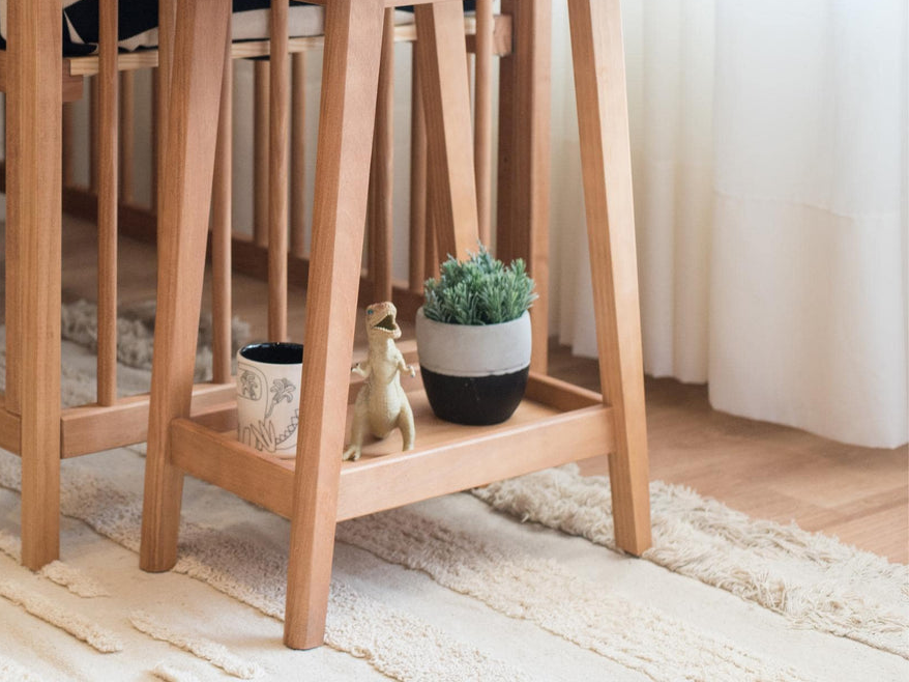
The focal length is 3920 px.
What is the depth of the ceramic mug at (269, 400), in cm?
393.9
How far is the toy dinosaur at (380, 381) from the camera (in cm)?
391.6
